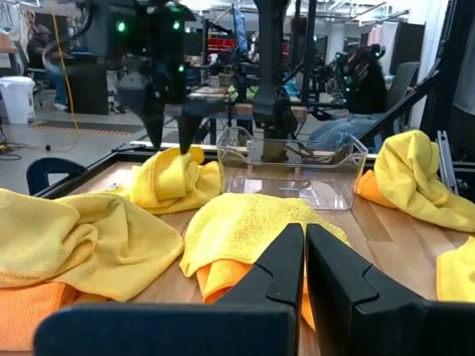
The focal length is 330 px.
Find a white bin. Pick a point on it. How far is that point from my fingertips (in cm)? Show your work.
Where the fingertips would meet: pixel (307, 241), depth ≈ 11.0 cm
White bin: pixel (16, 85), depth ≈ 362.5 cm
Ahead = object depth − fingertip depth = 362.5 − 11.0 = 351.5 cm
Right of the fingertips ≈ -294.1 cm
Down from the fingertips ≈ -112.2 cm
Distance = √(ahead² + right² + down²) = √(351.5² + (-294.1)² + (-112.2)²) = 471.8 cm
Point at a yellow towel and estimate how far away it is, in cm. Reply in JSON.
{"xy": [84, 240], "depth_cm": 33.2}
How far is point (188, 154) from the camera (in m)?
0.555
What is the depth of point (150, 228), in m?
0.425
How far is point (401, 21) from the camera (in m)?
3.021
